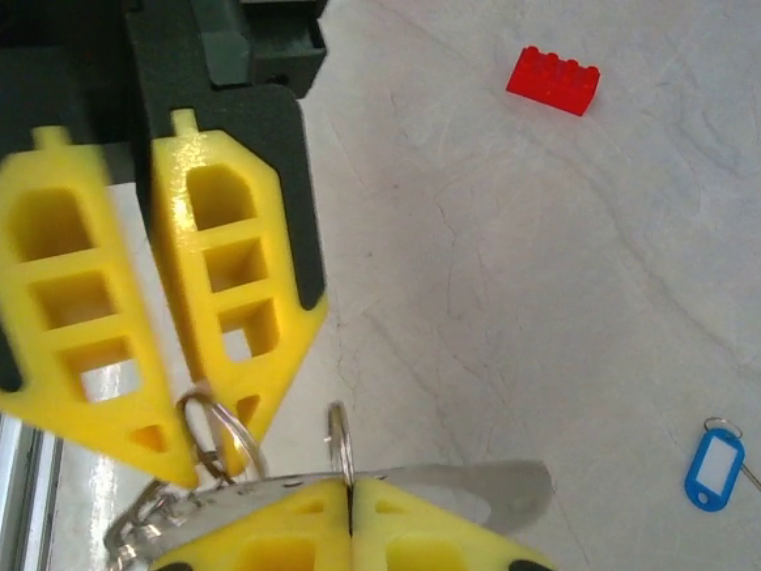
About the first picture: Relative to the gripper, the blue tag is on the right.
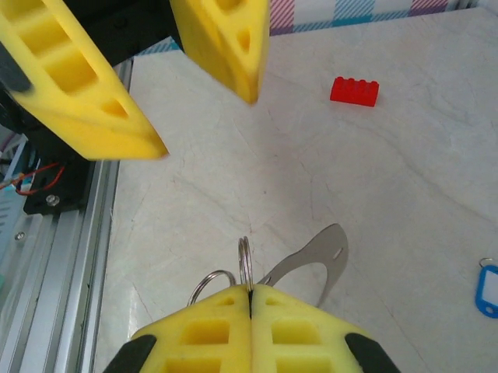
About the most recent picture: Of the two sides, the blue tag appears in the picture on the right.
